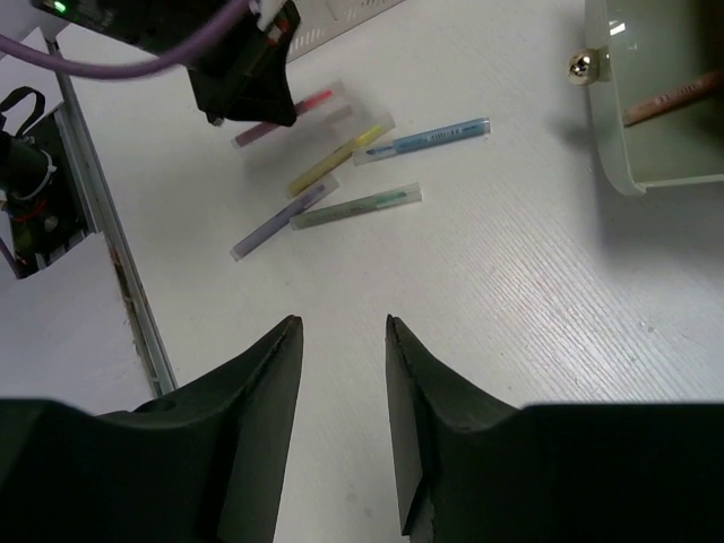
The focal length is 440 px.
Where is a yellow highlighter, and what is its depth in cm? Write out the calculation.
Position in the image: (382, 125)
Edges: (287, 192), (392, 118)
Apparent span = √((392 − 287)² + (192 − 118)²) = 128 px
True span ≈ 11.6 cm
Distance = focal length × true span ÷ apparent span = 440 × 11.6 ÷ 128 = 39.9 cm
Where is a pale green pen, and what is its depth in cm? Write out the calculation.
Position in the image: (405, 195)
Edges: (290, 222), (420, 191)
Apparent span = √((420 − 290)² + (222 − 191)²) = 134 px
True span ≈ 11.9 cm
Distance = focal length × true span ÷ apparent span = 440 × 11.9 ÷ 134 = 39.1 cm
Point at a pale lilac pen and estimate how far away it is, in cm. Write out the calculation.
Position in the image: (328, 183)
Edges: (232, 255), (335, 179)
Apparent span = √((335 − 232)² + (255 − 179)²) = 128 px
True span ≈ 11.7 cm
Distance = focal length × true span ÷ apparent span = 440 × 11.7 ÷ 128 = 40.2 cm
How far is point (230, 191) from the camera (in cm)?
44.1
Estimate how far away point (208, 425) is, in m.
0.062
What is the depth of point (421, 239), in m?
0.357
